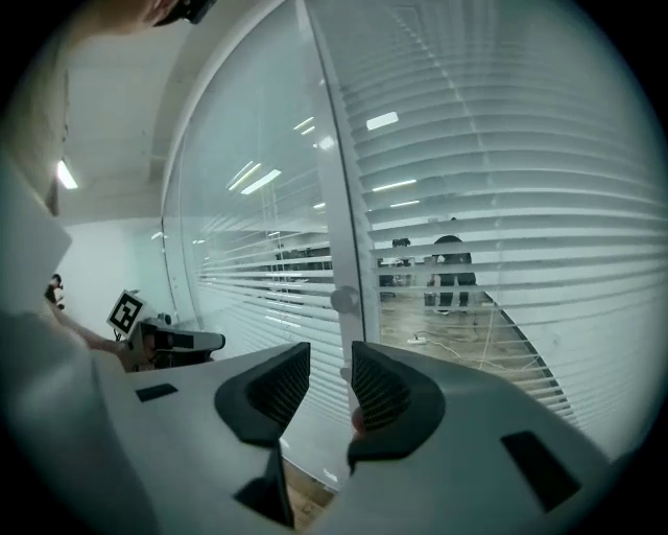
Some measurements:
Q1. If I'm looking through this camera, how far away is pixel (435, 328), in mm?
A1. around 173mm

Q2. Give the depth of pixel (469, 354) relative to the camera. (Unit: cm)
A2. around 14.9cm

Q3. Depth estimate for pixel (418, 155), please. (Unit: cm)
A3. around 15.9cm

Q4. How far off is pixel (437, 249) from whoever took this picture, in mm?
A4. around 164mm

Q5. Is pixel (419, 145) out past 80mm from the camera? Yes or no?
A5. yes

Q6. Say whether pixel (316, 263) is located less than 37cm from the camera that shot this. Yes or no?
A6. yes

